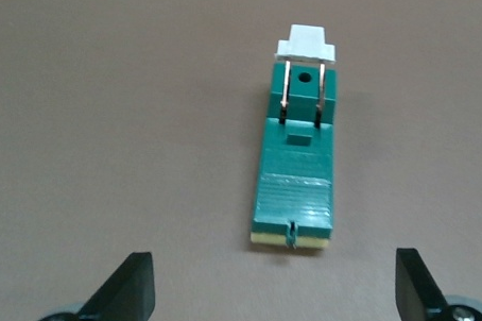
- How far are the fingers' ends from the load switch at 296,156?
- 8 centimeters
